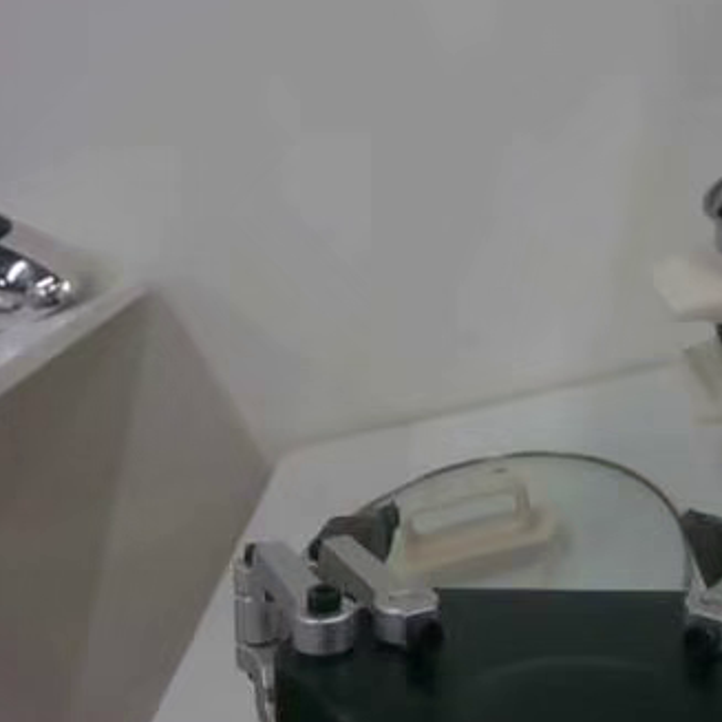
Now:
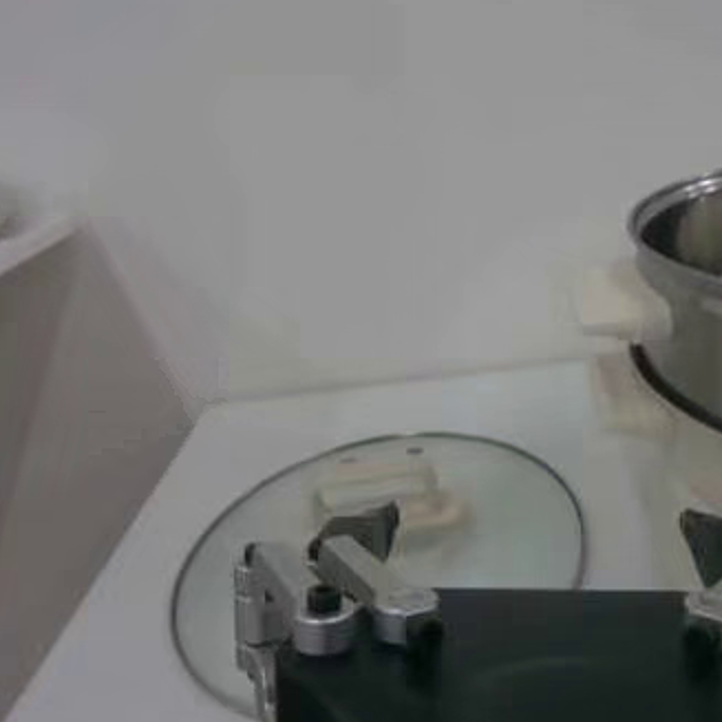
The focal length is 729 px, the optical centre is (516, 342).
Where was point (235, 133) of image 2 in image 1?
[292, 177]
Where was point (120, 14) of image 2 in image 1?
[175, 76]
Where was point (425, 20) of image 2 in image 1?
[466, 44]
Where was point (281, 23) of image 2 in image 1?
[327, 64]
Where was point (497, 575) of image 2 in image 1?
[600, 587]
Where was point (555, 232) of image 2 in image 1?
[615, 239]
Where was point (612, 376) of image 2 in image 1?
[704, 366]
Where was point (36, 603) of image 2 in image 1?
[137, 662]
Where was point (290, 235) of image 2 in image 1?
[353, 271]
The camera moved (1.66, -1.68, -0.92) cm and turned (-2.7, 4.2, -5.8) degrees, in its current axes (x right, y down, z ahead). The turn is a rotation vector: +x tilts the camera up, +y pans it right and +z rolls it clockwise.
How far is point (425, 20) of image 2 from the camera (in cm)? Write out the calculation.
Same point in image 1: (466, 44)
Lens distortion: small
Without the rotation = (466, 44) rotated by (2.7, -4.2, 5.8) degrees = (444, -5)
Shift in y = -5 - 20 = -25 px
Pixels from centre = -5 - 342 = -347 px
Depth = (focal length * move down - pixels from centre * move ahead) / shift = (729 * (-1.68) - (-347) * (-0.92)) / (-25) = (-1224.72 - 319.24) / (-25) = -1543.96 / (-25) = 61.8 cm
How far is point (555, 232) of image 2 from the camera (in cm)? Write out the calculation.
Same point in image 1: (615, 239)
Lens distortion: small
Without the rotation = (615, 239) rotated by (2.7, -4.2, 5.8) degrees = (573, 213)
Shift in y = 213 - 232 = -19 px
Pixels from centre = 213 - 342 = -129 px
Depth = (focal length * move down - pixels from centre * move ahead) / shift = (729 * (-1.68) - (-129) * (-0.92)) / (-19) = (-1224.72 - 118.68) / (-19) = -1343.4 / (-19) = 70.7 cm
